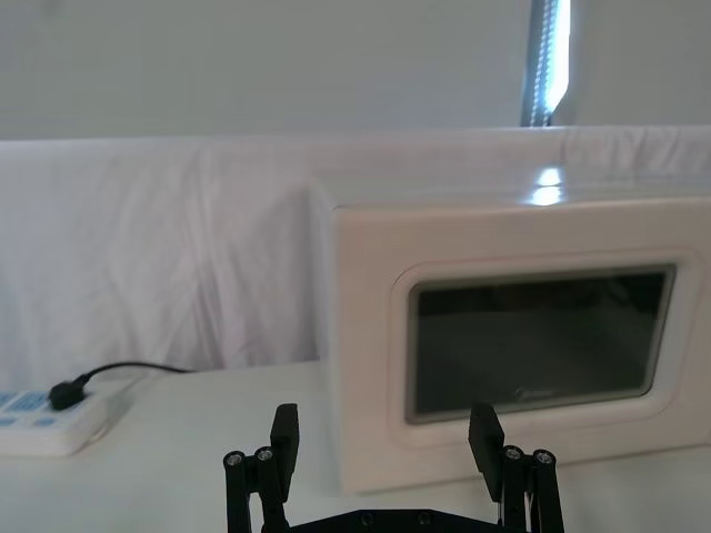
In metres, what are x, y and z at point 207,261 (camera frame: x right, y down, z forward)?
(-0.214, -0.007, 0.619)

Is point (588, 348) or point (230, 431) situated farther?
point (230, 431)

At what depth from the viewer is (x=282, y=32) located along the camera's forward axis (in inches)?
29.76

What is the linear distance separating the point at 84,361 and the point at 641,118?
1106 millimetres

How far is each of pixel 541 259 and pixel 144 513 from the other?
385mm

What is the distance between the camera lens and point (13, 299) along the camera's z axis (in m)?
0.60

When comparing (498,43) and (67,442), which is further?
(498,43)

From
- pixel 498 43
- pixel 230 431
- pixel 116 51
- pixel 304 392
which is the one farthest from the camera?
pixel 498 43

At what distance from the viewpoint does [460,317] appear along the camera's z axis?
1.125 ft

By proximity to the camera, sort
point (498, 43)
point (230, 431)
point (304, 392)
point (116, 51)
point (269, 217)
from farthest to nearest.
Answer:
point (498, 43) → point (116, 51) → point (269, 217) → point (304, 392) → point (230, 431)

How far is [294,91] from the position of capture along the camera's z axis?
784mm

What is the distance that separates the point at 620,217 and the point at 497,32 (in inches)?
25.08

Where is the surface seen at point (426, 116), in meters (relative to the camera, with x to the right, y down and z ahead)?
(0.127, -0.287, 0.839)

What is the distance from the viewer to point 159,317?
24.75 inches

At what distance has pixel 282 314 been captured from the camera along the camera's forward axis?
65.3cm

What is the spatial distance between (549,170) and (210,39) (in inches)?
22.95

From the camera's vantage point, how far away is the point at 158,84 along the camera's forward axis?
733mm

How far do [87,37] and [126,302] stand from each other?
0.44m

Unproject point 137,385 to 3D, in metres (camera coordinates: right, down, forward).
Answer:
(-0.283, 0.153, 0.558)

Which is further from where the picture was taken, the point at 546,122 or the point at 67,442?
the point at 546,122

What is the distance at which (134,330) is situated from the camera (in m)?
0.63

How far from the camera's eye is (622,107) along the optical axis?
2.928 ft

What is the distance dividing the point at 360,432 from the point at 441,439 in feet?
0.24
